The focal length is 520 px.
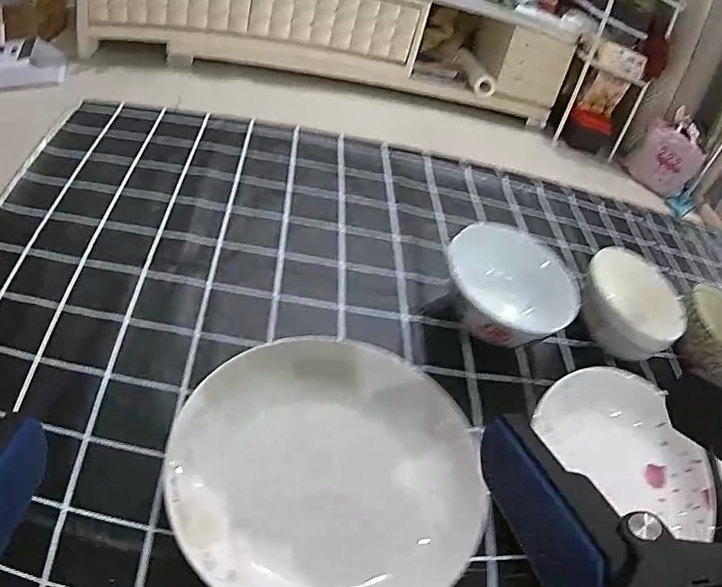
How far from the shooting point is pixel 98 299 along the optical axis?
335mm

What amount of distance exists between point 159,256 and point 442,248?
0.847ft

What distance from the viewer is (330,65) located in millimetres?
1623

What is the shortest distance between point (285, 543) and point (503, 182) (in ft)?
1.619

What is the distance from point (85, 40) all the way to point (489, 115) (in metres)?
1.517

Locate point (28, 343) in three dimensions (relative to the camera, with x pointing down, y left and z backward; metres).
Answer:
(0.037, 0.221, -0.293)

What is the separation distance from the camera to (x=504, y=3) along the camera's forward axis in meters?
1.566

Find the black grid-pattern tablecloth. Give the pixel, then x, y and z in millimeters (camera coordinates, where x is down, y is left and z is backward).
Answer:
(169,238), at (-45, 156, -396)

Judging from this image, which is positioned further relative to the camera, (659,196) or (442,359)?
(659,196)

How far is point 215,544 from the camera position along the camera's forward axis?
0.779 ft

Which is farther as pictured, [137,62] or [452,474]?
[137,62]

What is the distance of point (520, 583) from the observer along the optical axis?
0.922 ft

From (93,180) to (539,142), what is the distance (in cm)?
177.4

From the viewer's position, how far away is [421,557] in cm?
26.1

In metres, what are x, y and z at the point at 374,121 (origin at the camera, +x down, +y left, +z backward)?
(-0.545, -0.056, -1.577)

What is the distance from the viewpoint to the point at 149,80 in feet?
4.731

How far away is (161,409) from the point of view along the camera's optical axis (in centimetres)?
29.7

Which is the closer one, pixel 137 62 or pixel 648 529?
pixel 648 529
